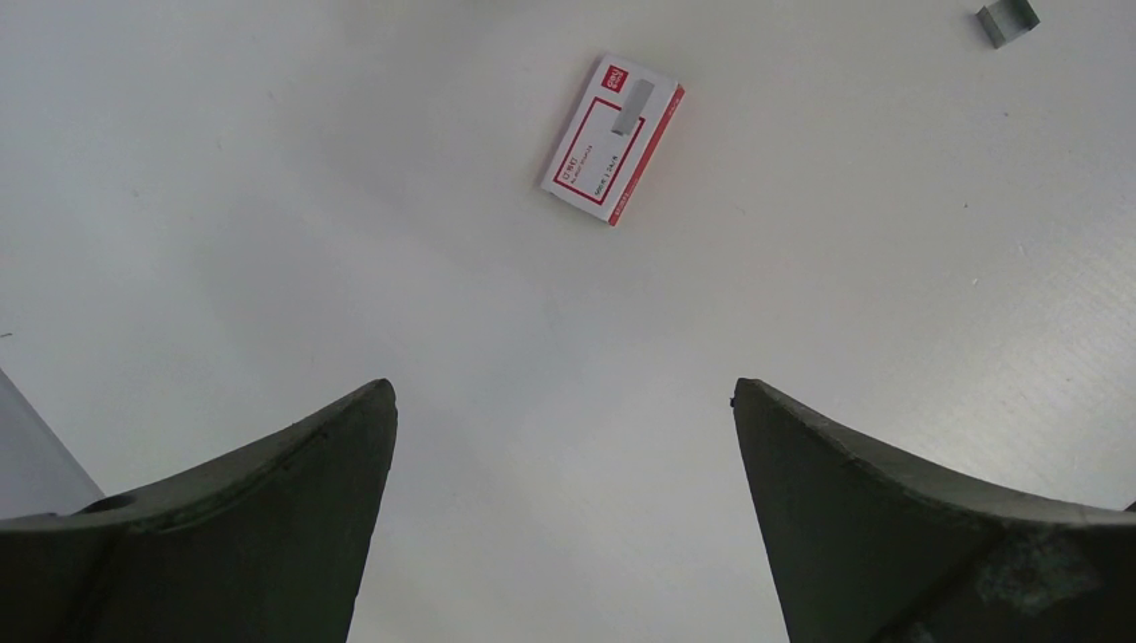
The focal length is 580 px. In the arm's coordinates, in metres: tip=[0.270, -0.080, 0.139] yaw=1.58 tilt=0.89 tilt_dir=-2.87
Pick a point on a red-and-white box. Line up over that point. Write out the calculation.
Red-and-white box: pixel (632, 97)
Where the gripper would land: (651, 354)
Error right in the picture ≈ -0.006 m
Error up in the picture ≈ 0.116 m
Picture right, in the arm's axes = (cos(yaw), sin(yaw)) = (cos(1.58), sin(1.58)) = (-0.009, 1.000)
Picture up, in the arm's axes = (-sin(yaw), cos(yaw)) = (-1.000, -0.009)
Move = error right × picture right + error up × picture up = -0.006 × (-0.009, 1.000) + 0.116 × (-1.000, -0.009) = (-0.116, -0.007) m
Target = tip + move = (0.270, -0.080) + (-0.116, -0.007) = (0.154, -0.087) m
Distance to move = √((-0.116)² + (-0.007)²) = 0.116 m
Lined up before the move (within 0.02 m)? 0.116 ≥ 0.02, so no
